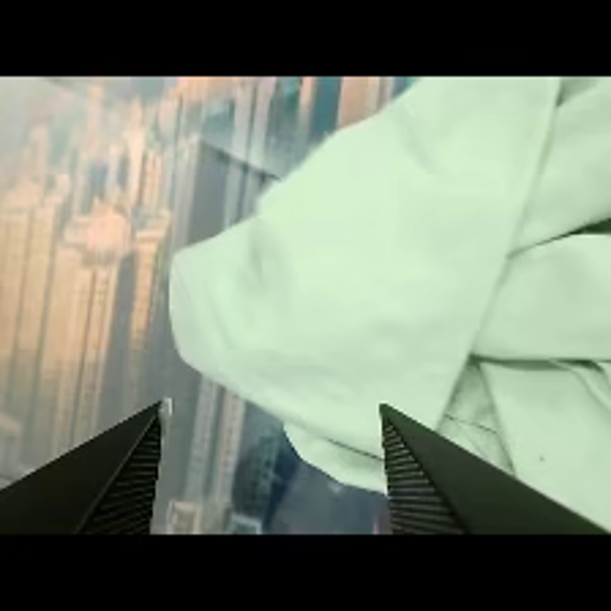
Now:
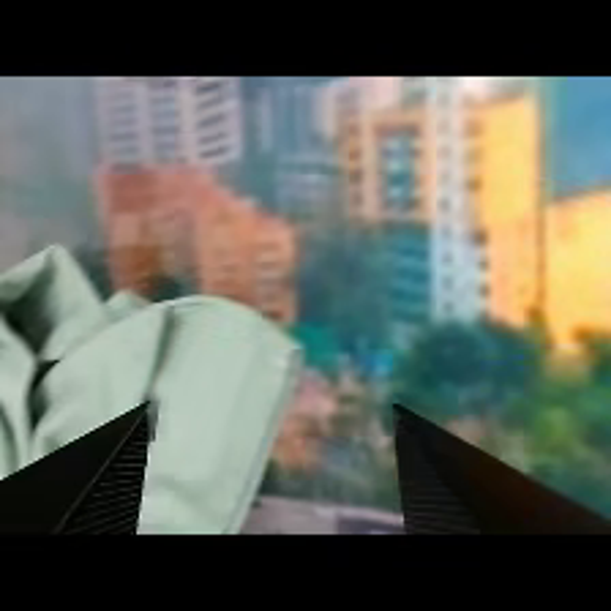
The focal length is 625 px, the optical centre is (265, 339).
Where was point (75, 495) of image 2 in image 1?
on the gripper
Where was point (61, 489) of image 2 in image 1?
on the gripper
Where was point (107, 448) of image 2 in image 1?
on the gripper
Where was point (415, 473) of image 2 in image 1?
on the gripper
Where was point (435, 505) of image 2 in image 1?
on the gripper
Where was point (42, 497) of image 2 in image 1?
on the gripper
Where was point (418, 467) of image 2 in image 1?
on the gripper
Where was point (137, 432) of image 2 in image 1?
on the gripper
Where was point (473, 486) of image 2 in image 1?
on the gripper
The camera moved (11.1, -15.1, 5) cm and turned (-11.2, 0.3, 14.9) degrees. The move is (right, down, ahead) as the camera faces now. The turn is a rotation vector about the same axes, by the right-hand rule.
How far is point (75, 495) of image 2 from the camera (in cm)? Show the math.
In image 1: it moves with the camera, so can't triangulate
Depth by eye: about 14.2 cm
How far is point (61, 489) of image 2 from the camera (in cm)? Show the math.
In image 1: it moves with the camera, so can't triangulate
Depth by eye: about 13.8 cm
